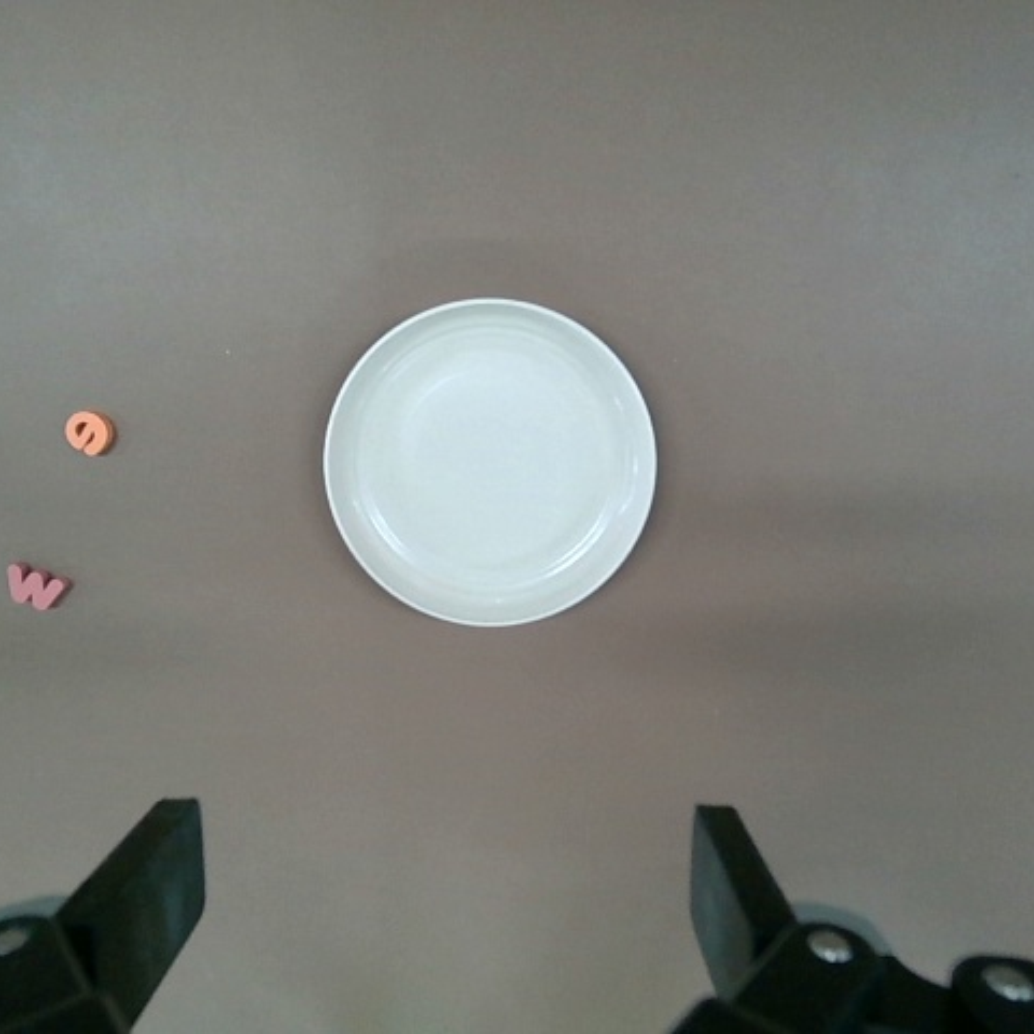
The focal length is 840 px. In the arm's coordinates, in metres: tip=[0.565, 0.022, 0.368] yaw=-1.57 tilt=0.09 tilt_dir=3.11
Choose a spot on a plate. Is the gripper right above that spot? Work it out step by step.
Plate: at (492, 451)
Spot straight below the gripper: (487, 498)
Offset right in the image ≈ 0.004 m
Offset up in the image ≈ 0.029 m
Image right, in the arm's axes = (cos(yaw), sin(yaw)) = (cos(-1.57), sin(-1.57)) = (0.001, -1.000)
Image up, in the arm's axes = (-sin(yaw), cos(yaw)) = (1.000, 0.001)
Move = offset right × image right + offset up × image up = 0.004 × (0.001, -1.000) + 0.029 × (1.000, 0.001) = (0.029, -0.004) m
Target = tip + move = (0.565, 0.022) + (0.029, -0.004) = (0.594, 0.018) m
Distance to move = √(0.029² + (-0.004)²) = 0.029 m
Lined up (within 0.02 m)? 0.029 ≥ 0.02, so no
